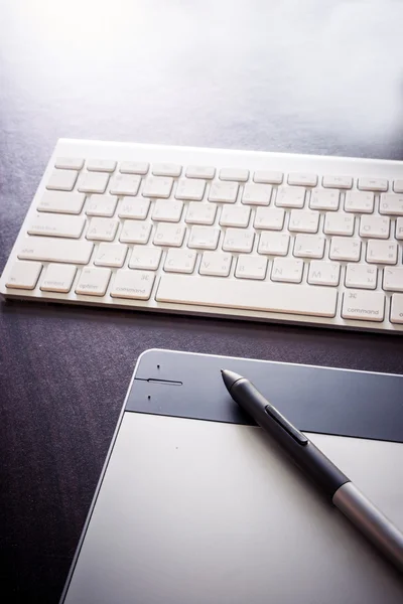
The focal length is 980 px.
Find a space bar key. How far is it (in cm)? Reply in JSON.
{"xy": [247, 295], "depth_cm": 50.9}
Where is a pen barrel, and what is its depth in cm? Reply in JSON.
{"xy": [288, 441], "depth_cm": 44.5}
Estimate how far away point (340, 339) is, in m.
0.497
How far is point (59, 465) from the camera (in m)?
0.465
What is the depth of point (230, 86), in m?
0.663
